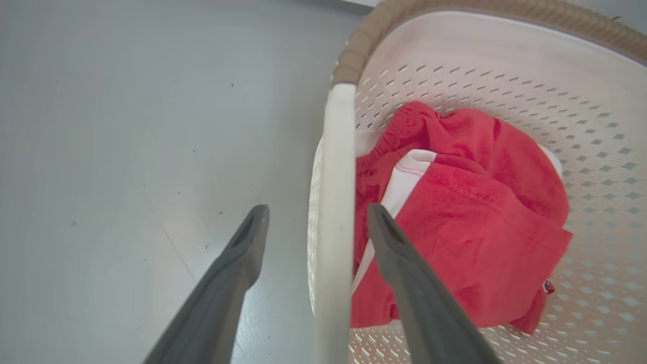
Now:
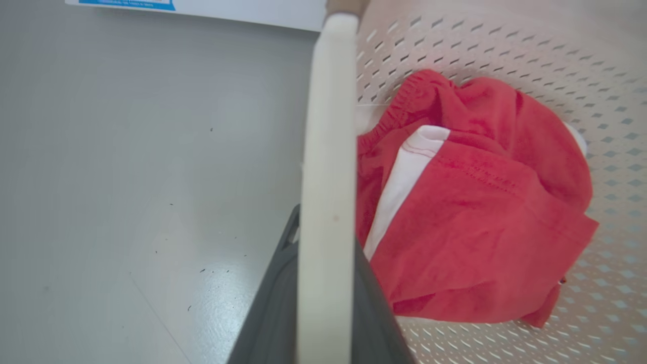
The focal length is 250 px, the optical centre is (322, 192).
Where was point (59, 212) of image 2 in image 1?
[98, 222]
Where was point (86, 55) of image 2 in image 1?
[126, 88]
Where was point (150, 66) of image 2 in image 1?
[181, 98]
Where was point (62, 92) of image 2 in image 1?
[104, 119]
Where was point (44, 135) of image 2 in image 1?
[87, 155]
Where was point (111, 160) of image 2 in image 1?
[144, 177]
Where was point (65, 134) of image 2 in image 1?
[105, 155]
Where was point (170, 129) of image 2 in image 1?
[195, 151]
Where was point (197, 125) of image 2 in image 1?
[219, 148]
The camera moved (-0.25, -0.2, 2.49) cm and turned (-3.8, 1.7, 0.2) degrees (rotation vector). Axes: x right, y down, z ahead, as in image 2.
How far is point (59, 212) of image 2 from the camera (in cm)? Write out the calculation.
Match in image 1: (98, 222)
Lens distortion: too large to triangulate
Estimated depth ~ 17.4 cm
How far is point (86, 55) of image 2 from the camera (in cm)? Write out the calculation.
Match in image 1: (126, 88)
Lens distortion: too large to triangulate
Estimated depth ~ 18.2 cm
